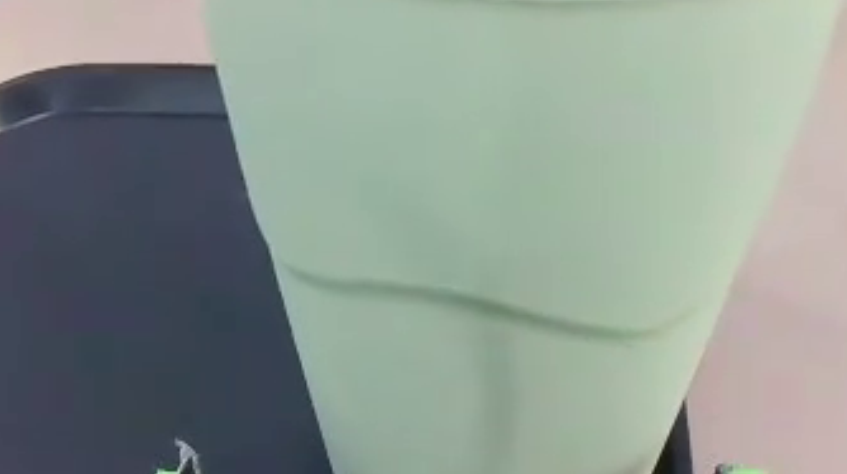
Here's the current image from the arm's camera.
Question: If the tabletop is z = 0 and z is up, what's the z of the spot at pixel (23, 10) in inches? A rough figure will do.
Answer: Approximately 0 in.

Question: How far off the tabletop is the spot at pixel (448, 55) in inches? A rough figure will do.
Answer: Approximately 6 in.

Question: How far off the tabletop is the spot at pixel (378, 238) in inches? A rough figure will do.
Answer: Approximately 5 in.

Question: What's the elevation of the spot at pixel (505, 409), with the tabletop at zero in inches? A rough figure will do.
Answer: Approximately 4 in.

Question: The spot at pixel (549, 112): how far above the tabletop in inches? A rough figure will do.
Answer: Approximately 6 in.

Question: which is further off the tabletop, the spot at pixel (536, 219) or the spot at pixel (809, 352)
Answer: The spot at pixel (536, 219).

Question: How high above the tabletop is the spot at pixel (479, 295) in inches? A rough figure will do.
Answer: Approximately 5 in.

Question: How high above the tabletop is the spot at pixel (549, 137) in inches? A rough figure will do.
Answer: Approximately 6 in.

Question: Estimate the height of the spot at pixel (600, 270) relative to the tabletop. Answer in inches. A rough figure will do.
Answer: Approximately 5 in.

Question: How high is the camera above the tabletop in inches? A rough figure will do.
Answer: Approximately 8 in.

